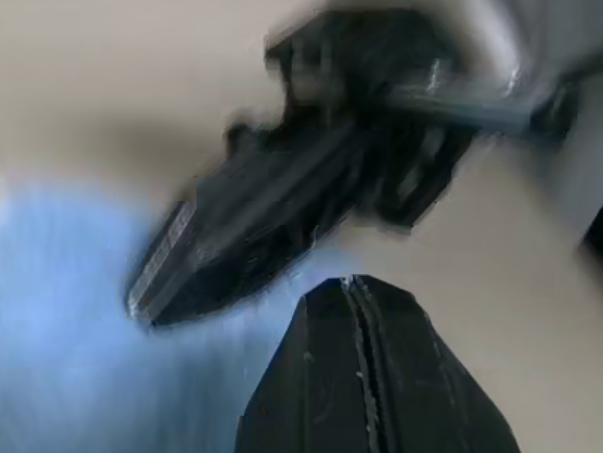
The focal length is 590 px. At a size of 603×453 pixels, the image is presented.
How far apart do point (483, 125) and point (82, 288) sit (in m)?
0.108

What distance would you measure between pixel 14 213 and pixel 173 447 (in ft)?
0.307

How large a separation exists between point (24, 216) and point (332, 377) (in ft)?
0.467

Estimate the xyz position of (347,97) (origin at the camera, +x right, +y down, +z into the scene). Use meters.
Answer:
(0.011, -0.030, 0.139)

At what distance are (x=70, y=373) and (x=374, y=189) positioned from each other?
0.286 feet

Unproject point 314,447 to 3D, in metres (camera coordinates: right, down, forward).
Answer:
(0.001, 0.023, 0.060)

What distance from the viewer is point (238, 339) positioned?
148 mm

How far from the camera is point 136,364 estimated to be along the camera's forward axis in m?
0.142

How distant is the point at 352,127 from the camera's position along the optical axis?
14.2 cm

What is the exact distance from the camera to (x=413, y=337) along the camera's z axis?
0.075m

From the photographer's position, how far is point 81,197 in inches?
7.39

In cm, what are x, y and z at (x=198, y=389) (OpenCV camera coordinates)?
(-2.5, 3.9, 13.9)

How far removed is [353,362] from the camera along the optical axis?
7.0 centimetres

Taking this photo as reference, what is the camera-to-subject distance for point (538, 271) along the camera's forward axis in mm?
208

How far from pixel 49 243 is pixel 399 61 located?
0.109m

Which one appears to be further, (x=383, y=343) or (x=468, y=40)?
(x=468, y=40)

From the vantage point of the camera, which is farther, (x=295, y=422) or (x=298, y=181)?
(x=298, y=181)

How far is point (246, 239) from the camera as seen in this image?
128mm

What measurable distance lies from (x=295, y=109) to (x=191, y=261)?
5.0cm

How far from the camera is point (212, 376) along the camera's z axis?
0.463 feet

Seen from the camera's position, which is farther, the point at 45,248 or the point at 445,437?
the point at 45,248
